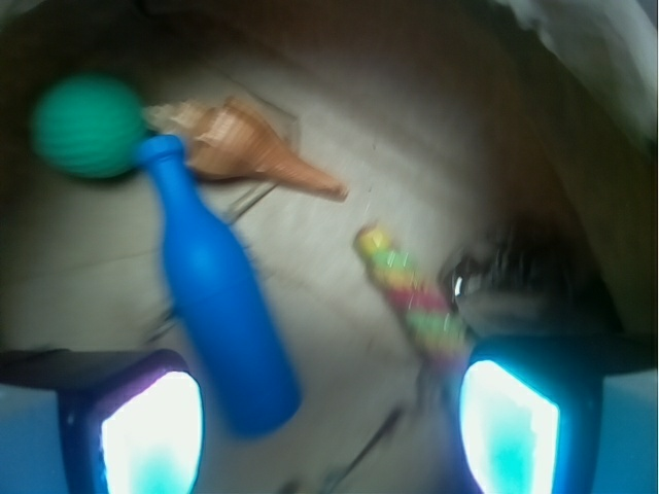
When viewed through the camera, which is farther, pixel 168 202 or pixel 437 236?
pixel 437 236

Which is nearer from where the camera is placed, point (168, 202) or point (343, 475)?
point (168, 202)

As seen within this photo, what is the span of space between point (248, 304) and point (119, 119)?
0.274ft

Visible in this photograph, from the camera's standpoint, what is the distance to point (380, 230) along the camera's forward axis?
14.7 centimetres

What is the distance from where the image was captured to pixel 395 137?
0.15 meters

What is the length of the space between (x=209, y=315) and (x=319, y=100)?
0.10m

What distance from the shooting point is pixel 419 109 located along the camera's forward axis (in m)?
0.15

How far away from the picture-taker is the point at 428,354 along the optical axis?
145 millimetres

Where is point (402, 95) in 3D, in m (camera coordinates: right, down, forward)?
(0.040, -0.070, 0.150)

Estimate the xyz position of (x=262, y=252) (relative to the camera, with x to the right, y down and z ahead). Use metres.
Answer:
(-0.022, 0.000, 0.149)

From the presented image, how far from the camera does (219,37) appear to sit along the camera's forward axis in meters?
0.15

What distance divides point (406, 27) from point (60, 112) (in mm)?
143

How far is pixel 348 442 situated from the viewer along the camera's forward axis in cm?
14.6

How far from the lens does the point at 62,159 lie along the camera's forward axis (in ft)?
0.39

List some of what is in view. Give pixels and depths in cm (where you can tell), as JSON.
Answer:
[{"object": "blue bottle", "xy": [216, 309], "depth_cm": 11.7}, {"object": "multicolored rope", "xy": [412, 292]}]

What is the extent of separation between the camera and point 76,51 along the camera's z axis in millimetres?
140

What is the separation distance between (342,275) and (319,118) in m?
0.07
